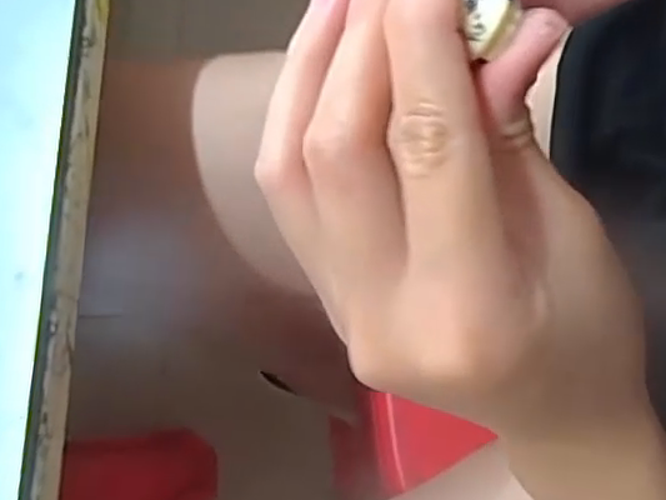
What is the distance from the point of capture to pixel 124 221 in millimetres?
878

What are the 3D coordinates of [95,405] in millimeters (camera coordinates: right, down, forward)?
(-374, 247, 1159)

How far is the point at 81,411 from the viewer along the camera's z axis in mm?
1139

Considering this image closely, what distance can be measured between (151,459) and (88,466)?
0.286ft

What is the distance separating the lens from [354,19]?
0.15 m

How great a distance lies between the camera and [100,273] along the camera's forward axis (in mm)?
873

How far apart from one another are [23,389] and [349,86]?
0.17 metres

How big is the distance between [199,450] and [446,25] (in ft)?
2.82

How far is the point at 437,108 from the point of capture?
0.463 feet

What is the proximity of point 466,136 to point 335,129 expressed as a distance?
0.085ft

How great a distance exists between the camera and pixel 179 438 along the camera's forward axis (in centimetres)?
92.8

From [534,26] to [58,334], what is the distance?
0.20 meters

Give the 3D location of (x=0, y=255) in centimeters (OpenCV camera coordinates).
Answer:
(-11.8, 0.2, 26.4)

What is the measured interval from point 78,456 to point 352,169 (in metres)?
0.73

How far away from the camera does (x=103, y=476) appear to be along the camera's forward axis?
0.77 m

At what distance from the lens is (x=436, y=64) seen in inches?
5.52

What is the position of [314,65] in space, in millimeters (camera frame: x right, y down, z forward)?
(-4, -39, 160)

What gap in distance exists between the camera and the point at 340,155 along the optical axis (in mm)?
148
